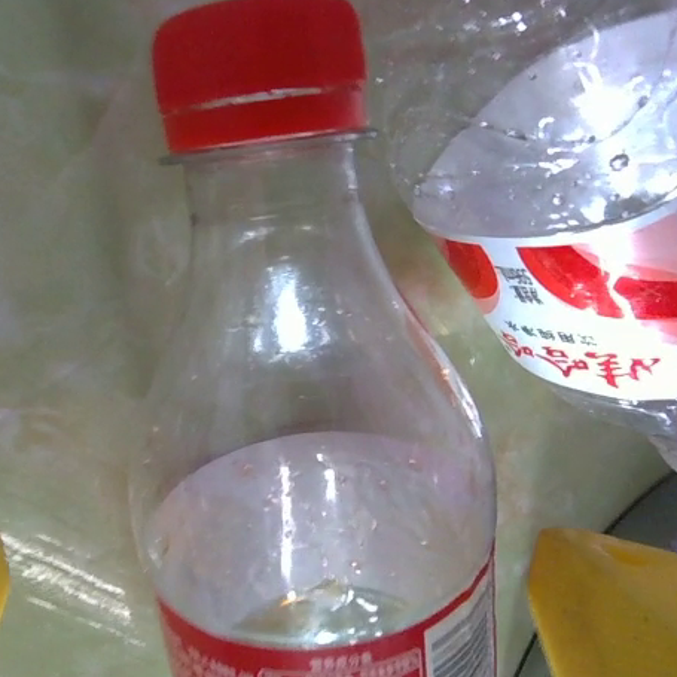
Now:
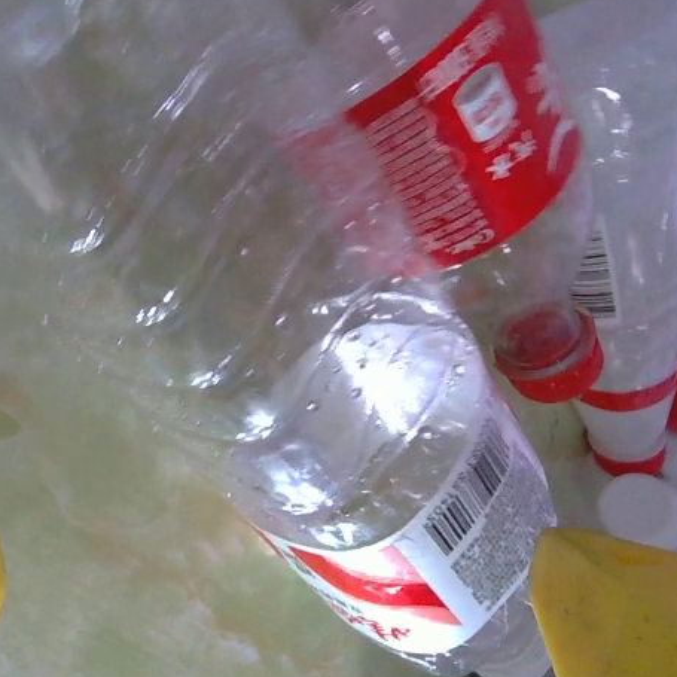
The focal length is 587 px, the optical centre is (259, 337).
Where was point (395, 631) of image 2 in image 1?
[636, 366]
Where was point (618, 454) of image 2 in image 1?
out of view
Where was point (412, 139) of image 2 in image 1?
out of view
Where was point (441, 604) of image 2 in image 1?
out of view
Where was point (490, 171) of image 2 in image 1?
out of view
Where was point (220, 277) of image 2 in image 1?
out of view
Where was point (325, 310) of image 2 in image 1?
out of view
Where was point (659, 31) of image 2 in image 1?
out of view
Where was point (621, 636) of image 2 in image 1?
on the gripper
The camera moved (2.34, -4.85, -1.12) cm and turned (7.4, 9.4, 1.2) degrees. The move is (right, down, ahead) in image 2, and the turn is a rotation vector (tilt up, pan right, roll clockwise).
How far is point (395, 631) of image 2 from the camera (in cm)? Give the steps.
In image 1: (636, 366)
Lens distortion: small
Corrected for the turn = (636, 366) rotated by (-7.4, -9.4, -1.2) degrees = (517, 431)
Shift in y = 431 - 631 = -200 px
Pixels from centre = 431 - 337 = 94 px
Depth = (focal length * move down - pixels from centre * move ahead) / shift = (587 * (-4.85) - 94 * (-1.12)) / (-200) = (-2846.95 - (-105.28)) / (-200) = -2741.67 / (-200) = 13.7 cm
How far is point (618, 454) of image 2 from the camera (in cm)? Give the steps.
In image 1: out of view, so can't triangulate
Depth by eye: about 25.8 cm
